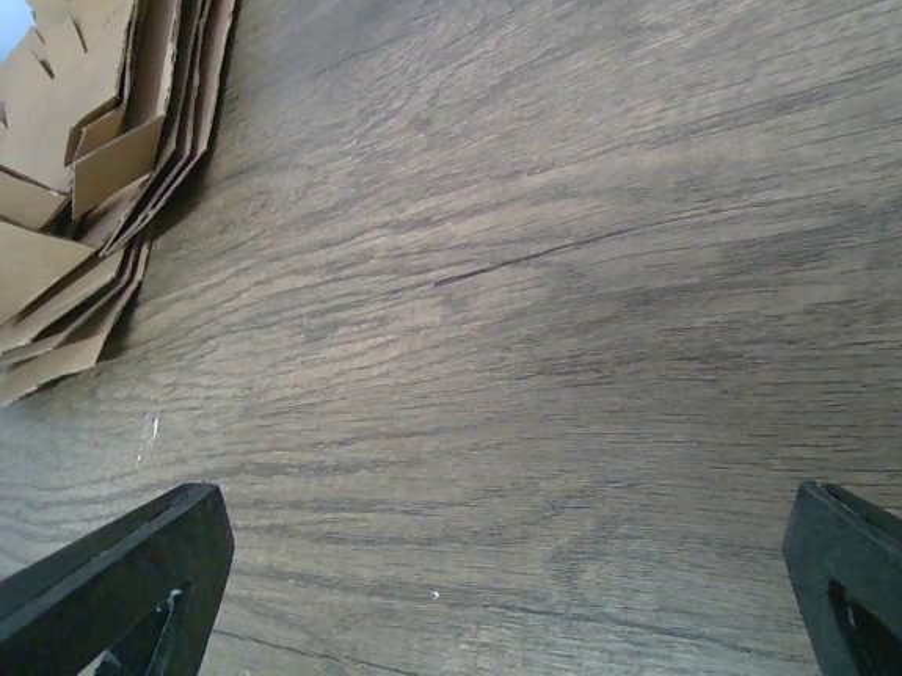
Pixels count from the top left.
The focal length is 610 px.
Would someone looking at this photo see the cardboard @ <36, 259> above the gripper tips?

yes

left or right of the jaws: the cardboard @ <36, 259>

left

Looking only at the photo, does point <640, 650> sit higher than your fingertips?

no

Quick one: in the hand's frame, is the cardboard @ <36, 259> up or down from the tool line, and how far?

5.9 cm down

